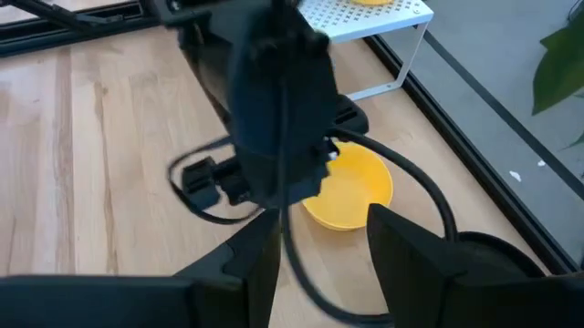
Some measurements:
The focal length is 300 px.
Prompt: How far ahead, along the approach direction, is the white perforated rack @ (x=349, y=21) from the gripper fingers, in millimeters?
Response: about 335 millimeters

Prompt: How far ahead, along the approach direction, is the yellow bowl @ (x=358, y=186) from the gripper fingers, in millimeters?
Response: about 280 millimeters

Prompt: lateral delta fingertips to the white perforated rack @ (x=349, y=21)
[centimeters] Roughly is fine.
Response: 6 centimeters right

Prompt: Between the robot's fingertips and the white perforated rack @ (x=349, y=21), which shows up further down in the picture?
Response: the robot's fingertips

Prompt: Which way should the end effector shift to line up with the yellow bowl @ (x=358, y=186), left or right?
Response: right

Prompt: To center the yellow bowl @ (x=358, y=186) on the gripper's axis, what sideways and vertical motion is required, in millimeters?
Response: 78 millimeters right; 115 millimeters down

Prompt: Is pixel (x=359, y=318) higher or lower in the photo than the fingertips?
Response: lower

